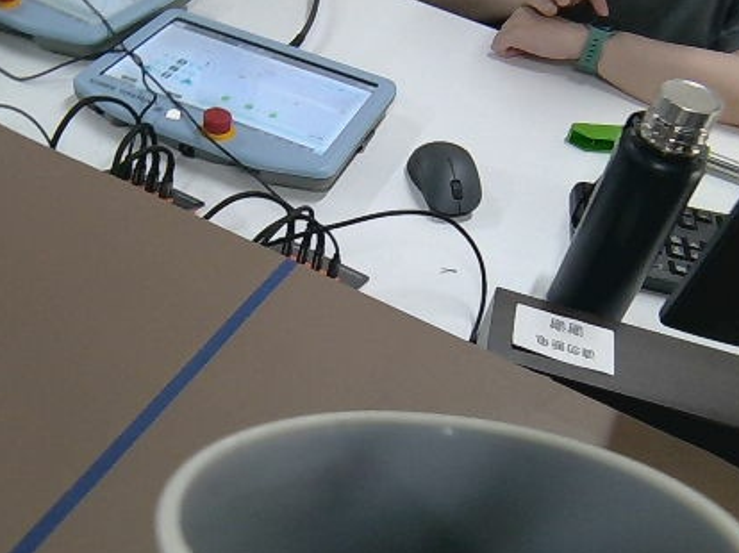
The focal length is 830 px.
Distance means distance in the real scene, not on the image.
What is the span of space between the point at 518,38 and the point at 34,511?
0.88 m

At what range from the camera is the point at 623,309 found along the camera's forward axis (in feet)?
2.41

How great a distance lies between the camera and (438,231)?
0.83 metres

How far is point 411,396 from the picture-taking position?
530 millimetres

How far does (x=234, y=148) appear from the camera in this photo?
2.678 ft

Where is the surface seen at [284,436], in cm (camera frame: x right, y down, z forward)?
(-1.5, 2.8, 14.2)

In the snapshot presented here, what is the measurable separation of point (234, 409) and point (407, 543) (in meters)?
0.36

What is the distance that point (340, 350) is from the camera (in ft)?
1.80

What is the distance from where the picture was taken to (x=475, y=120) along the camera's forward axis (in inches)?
39.04

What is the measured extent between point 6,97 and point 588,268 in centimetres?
61.3

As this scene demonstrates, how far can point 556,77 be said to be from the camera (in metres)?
1.10

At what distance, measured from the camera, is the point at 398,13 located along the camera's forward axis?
1160 millimetres

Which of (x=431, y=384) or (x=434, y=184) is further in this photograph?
(x=434, y=184)

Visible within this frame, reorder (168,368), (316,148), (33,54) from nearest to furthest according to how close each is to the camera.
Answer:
(168,368), (316,148), (33,54)

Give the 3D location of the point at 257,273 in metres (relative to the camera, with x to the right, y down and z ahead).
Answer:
(-0.080, -0.002, 0.589)

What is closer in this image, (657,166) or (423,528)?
(423,528)

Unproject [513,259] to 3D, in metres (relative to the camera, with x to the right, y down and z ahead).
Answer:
(0.140, -0.016, 0.816)

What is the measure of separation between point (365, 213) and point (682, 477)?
416 mm

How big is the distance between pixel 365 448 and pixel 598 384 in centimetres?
49.5

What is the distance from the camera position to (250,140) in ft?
2.73

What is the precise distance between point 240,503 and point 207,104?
2.561 ft

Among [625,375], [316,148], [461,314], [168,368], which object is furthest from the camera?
[316,148]

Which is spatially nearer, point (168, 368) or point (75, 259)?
point (168, 368)
